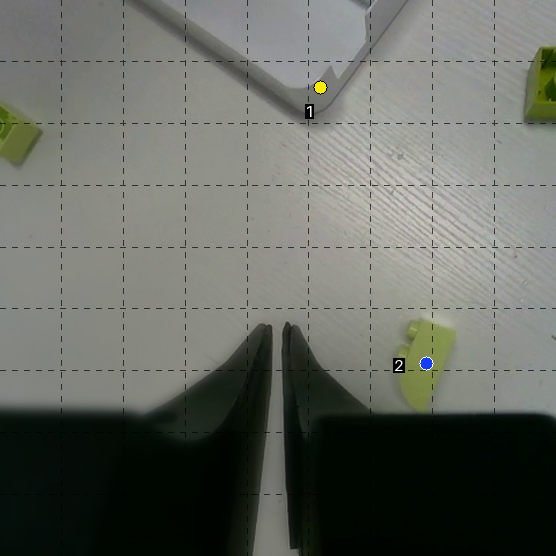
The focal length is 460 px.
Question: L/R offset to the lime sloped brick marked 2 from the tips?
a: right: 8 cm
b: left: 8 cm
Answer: a

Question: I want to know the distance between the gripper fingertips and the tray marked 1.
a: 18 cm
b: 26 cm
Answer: a

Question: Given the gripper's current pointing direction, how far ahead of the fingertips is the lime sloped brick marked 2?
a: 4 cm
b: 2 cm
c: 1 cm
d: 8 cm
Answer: a

